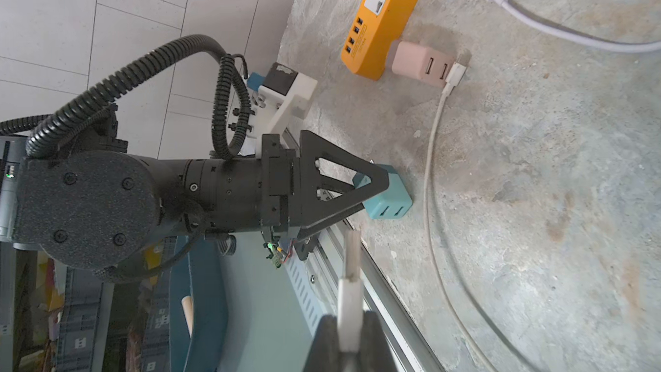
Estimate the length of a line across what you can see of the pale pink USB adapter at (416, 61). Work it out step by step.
True size ≈ 5.4 cm
Edges: (389, 53), (449, 72)
Size in the image = √((449 - 389)² + (72 - 53)²) = 63 px
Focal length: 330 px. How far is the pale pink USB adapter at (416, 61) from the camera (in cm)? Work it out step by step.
Depth = focal length × true size / size in the image = 330 × 5.4 / 63 = 28.3 cm
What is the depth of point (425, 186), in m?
0.291
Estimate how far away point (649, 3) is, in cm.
18.0
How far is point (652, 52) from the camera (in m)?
0.177
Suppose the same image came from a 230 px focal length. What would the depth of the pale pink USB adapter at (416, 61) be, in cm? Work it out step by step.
Depth = focal length × true size / size in the image = 230 × 5.4 / 63 = 19.7 cm
